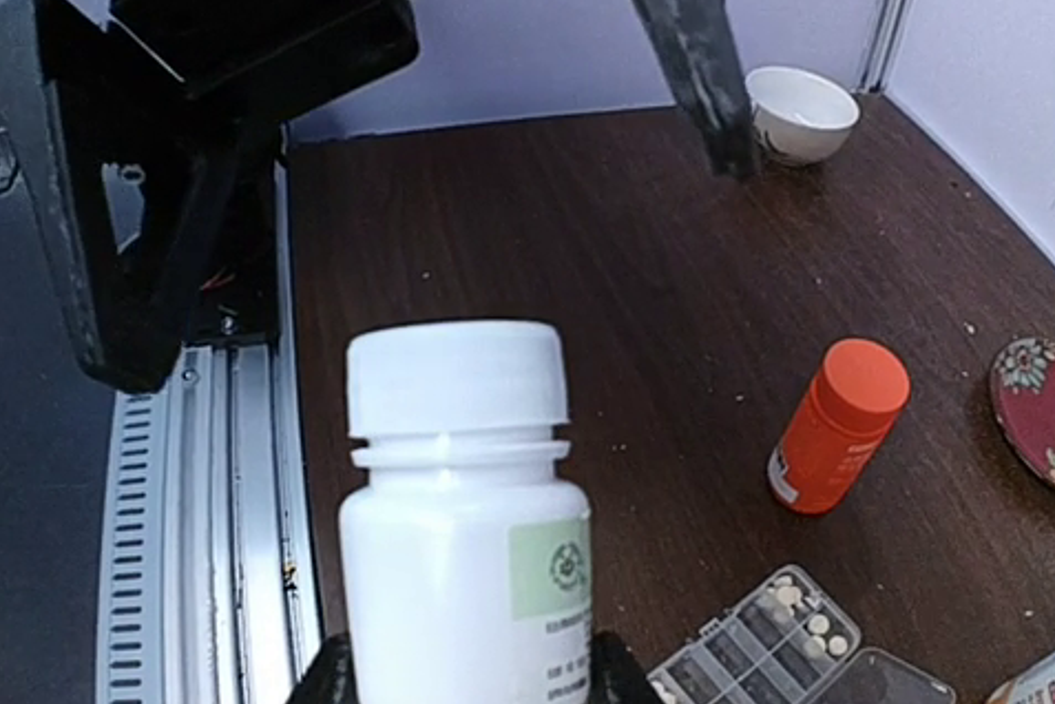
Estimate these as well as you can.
Real-world size, the cap at [443, 375] vs the orange bottle at [857, 397]: the larger one is the orange bottle.
In this photo, the way the orange bottle at [857, 397] must go, left or right, to reach the white bottle at [463, 530] is left.
Compared with the orange bottle at [857, 397], the cap at [443, 375] is, in distance from the camera, closer.
To place the orange bottle at [857, 397] at the cap at [443, 375], the robot would have to move it horizontally to the left in the image.
the depth move for the orange bottle at [857, 397] to reach the white bottle at [463, 530], relative to the camera, is closer
Looking at the image, the cap at [443, 375] is positioned relative to the white bottle at [463, 530] in this vertical direction: up.
